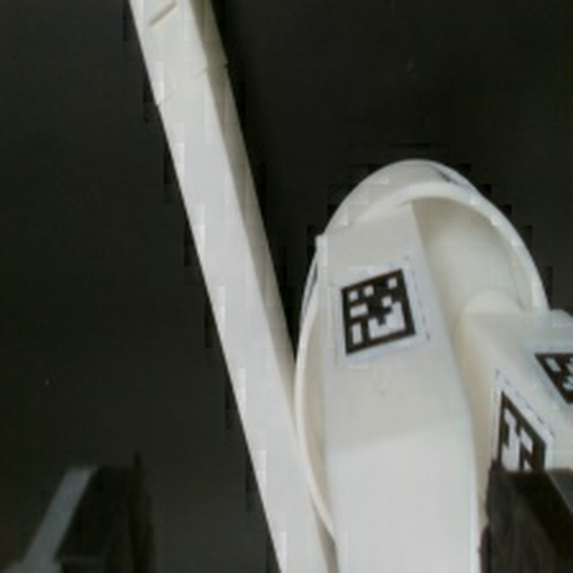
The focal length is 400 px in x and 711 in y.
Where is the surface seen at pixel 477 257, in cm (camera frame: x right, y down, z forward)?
(7.7, -0.6, 16.8)

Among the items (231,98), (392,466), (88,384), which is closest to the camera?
(392,466)

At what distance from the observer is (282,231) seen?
0.610 feet

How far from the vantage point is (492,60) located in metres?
0.165

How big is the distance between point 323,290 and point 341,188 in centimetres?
5.4

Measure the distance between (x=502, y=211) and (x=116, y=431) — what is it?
0.197 m

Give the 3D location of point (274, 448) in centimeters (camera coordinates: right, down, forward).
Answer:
(-0.7, 4.0, 17.1)

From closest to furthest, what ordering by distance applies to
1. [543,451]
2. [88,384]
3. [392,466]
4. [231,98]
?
[392,466] < [543,451] < [231,98] < [88,384]

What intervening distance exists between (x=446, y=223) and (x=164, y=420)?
146mm

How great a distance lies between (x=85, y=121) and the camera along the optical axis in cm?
18.6

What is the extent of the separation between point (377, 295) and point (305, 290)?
0.067 meters

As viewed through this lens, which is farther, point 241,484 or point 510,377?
point 241,484

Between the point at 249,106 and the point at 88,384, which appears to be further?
the point at 88,384

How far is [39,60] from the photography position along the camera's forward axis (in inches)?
7.20

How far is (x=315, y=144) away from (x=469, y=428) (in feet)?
0.343

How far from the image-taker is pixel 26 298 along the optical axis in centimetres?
20.5

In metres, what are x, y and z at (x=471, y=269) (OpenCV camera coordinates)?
(0.076, -0.003, 0.169)

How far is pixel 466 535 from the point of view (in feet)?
0.315

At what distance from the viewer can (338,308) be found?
0.126 metres

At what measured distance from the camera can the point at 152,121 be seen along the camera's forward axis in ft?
0.600

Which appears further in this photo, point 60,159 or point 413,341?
point 60,159

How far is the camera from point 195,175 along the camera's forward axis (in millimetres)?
153

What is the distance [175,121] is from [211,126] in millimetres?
13
